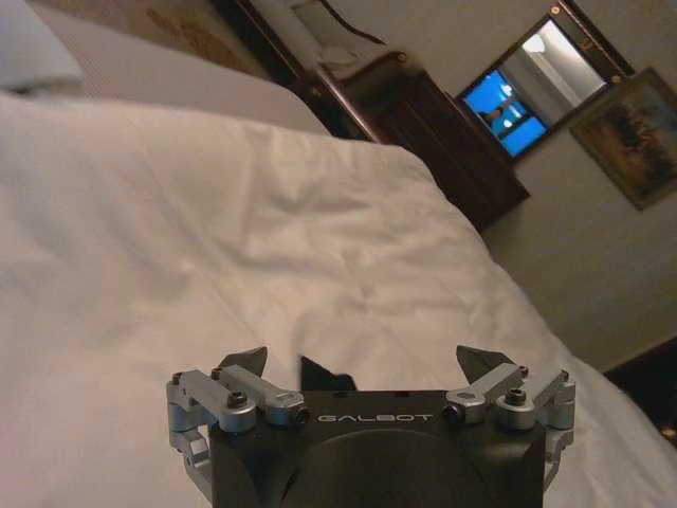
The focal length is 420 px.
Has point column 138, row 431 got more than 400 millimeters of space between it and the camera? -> No
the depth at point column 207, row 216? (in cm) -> Point column 207, row 216 sits about 36.8 centimeters away.
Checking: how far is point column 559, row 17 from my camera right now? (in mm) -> 2926 millimeters from the camera.
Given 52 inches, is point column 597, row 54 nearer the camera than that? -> No
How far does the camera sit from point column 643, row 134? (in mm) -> Roughly 2942 millimeters from the viewpoint.
